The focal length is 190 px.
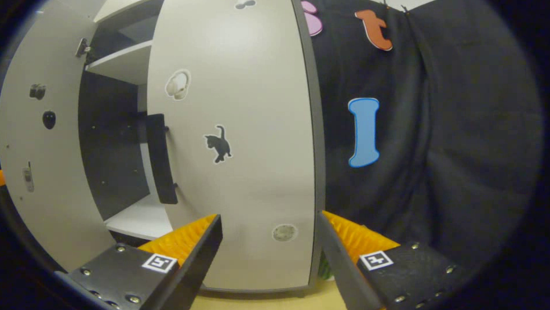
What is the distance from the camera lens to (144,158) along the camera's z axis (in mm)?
520

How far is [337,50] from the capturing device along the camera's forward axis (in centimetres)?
57.5

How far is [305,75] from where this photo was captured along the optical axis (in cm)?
24.4

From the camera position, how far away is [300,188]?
0.900 ft

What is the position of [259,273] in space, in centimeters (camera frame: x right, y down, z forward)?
(-2.8, 27.3, 30.4)

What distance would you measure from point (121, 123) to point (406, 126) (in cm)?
103.9

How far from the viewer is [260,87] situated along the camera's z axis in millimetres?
239

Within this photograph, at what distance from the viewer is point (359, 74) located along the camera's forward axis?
23.63 inches

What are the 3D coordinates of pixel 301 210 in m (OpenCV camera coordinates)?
(0.043, 0.100, 0.282)

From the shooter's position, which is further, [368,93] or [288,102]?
[368,93]

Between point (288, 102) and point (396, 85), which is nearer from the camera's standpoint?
point (288, 102)

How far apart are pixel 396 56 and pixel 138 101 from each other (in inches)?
41.44

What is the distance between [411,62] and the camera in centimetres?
58.0

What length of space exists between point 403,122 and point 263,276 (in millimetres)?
776

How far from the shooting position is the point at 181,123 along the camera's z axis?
23.0 centimetres

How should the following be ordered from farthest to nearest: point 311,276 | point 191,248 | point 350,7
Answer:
point 350,7 → point 311,276 → point 191,248

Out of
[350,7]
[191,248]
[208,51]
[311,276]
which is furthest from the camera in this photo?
[350,7]

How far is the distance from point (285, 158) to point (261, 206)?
0.09 metres

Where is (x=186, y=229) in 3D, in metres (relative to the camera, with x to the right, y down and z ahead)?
(-0.065, 0.064, 0.118)

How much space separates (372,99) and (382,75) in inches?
5.45

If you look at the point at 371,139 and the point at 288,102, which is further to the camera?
the point at 371,139

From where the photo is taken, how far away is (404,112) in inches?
24.62

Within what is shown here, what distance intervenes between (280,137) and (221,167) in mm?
95
